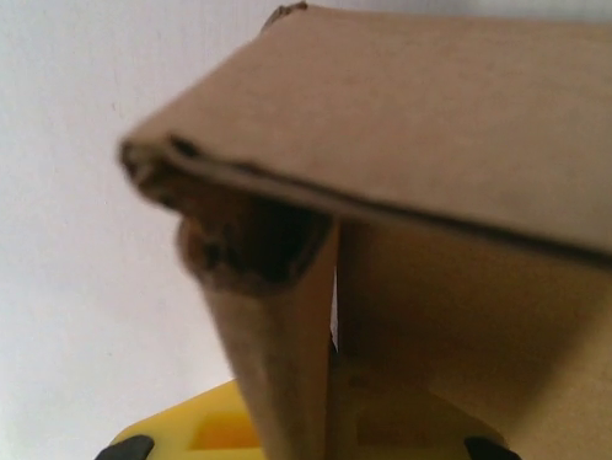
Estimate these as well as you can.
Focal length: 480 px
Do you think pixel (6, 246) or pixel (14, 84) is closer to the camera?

pixel (14, 84)

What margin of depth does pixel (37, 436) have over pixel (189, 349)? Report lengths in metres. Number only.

0.106

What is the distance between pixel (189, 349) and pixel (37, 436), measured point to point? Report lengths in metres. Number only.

0.159

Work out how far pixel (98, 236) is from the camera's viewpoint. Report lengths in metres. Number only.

0.115

